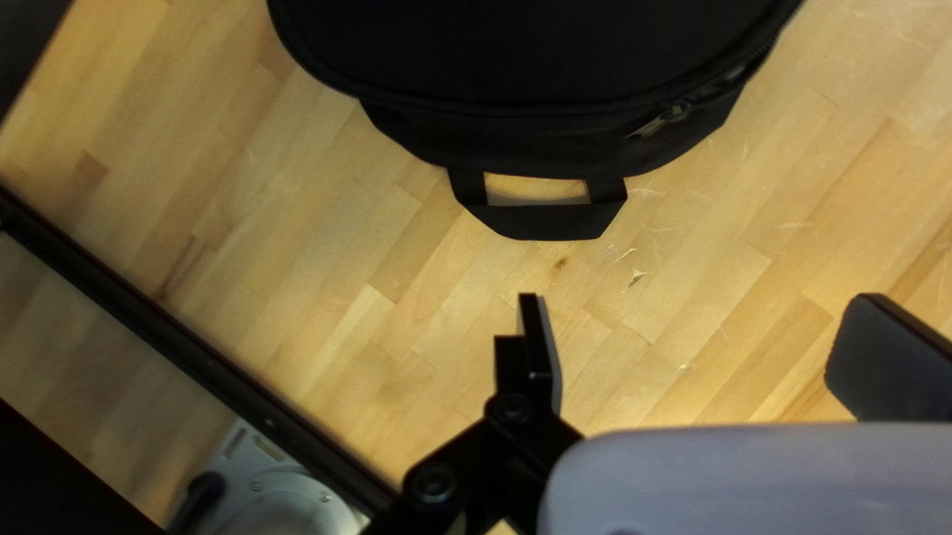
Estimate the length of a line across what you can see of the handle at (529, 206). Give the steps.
True size: about 11.2 cm
Edges: (458, 202), (618, 212)
Size in pixels = sqrt((618 - 458)^2 + (212 - 202)^2) = 160 px
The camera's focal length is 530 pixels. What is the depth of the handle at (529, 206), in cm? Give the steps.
Distance from the camera = focal length * true size / size in pixels = 530 * 11.2 / 160 = 37.1 cm
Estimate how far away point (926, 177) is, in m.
0.34
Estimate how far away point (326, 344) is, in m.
0.40
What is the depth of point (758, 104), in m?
0.35
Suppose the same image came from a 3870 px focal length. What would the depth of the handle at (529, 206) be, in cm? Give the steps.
Distance from the camera = focal length * true size / size in pixels = 3870 * 11.2 / 160 = 270.9 cm
